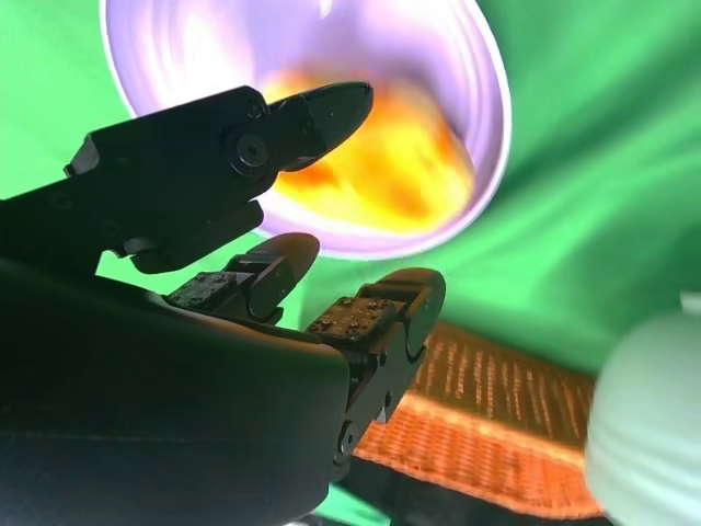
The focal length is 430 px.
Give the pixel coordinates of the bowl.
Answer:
[656,416]

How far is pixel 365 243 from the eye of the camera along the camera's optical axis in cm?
26.8

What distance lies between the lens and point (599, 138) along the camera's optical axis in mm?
194

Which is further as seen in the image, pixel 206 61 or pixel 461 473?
pixel 461 473

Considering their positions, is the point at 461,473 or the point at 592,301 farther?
the point at 461,473

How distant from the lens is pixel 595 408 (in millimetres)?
229

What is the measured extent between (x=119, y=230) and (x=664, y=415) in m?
0.22

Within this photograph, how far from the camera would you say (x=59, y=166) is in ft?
1.08

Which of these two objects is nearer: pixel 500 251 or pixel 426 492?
pixel 500 251

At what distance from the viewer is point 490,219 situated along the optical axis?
248 millimetres

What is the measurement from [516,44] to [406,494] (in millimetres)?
801

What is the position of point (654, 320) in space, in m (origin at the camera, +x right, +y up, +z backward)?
(0.159, -0.031, -0.224)

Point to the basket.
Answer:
(492, 427)

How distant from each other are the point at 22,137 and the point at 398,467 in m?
0.43

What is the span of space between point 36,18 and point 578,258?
1.089 ft

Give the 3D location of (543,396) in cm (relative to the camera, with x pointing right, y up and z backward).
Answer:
(14.5, -10.3, -32.5)

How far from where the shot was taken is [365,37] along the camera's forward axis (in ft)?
0.60

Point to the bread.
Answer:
(393, 164)

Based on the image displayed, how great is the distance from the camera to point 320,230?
0.27 m

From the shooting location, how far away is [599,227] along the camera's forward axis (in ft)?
0.76
